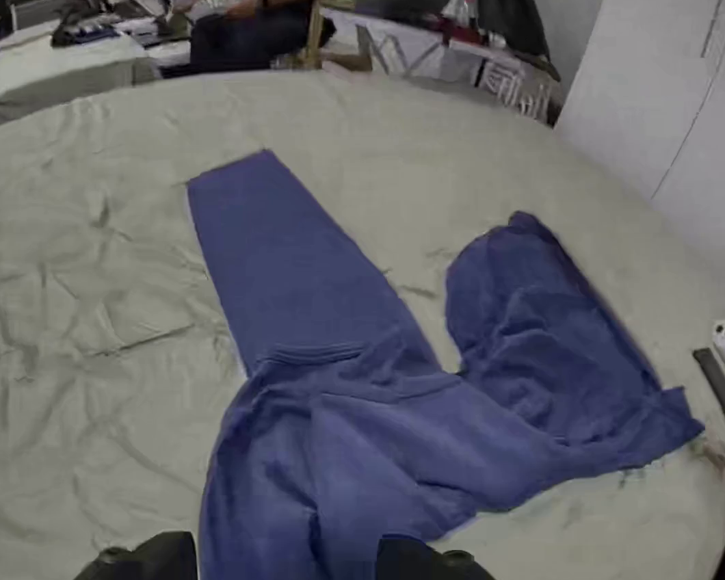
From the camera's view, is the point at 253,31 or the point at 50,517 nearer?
the point at 50,517

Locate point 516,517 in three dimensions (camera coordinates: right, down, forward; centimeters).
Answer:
(10.7, 14.0, 21.3)

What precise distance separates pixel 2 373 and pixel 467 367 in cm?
34.8

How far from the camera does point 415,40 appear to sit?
1383mm

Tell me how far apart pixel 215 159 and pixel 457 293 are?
31.8 centimetres

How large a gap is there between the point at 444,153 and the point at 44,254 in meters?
0.551

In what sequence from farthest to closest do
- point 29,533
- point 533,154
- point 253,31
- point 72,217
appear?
point 253,31
point 533,154
point 72,217
point 29,533

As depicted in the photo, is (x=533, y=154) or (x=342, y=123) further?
(x=533, y=154)

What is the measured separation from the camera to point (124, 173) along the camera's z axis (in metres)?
0.391

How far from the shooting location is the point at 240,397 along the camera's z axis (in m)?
0.221

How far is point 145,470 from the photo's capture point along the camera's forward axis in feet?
0.586

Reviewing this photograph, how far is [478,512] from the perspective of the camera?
210mm

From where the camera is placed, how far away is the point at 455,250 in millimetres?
401

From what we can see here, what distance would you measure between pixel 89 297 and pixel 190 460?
0.165 meters

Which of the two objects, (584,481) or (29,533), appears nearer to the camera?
(29,533)

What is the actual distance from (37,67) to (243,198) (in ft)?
4.184

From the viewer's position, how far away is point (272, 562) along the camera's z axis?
0.158 metres

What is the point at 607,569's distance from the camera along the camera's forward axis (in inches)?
7.74

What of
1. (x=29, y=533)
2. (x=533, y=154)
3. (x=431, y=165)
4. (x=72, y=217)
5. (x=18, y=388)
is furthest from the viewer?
(x=533, y=154)

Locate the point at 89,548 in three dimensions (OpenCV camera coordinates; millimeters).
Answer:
(-142, 134, 137)

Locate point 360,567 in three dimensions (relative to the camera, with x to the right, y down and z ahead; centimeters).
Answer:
(0.4, 14.3, 16.9)

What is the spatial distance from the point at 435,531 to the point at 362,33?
1.700 m

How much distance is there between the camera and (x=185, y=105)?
1.863 ft
